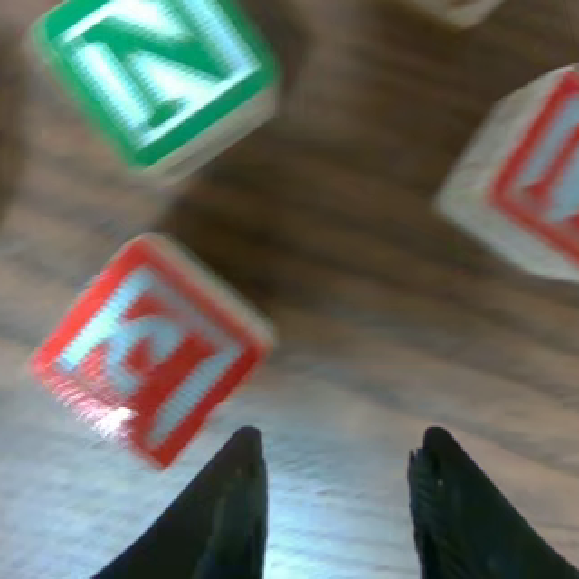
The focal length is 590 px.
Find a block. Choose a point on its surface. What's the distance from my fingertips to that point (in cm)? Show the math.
Where the fingertips would meet: pixel (329, 461), depth: about 9.5 cm
Block: pixel (152, 51), depth: about 9.7 cm
Forward = object depth - fingertip depth = 9.7 - 9.5 = 0.2 cm
Right of the fingertips: about -2.9 cm
Down from the fingertips: about -6.7 cm
Distance = sqrt(forward^2 + right^2 + down^2) = sqrt(0.2^2 + (-2.9)^2 + (-6.7)^2) = 7.3 cm
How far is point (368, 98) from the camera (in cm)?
13.1
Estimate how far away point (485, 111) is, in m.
0.133
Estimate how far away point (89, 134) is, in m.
0.125
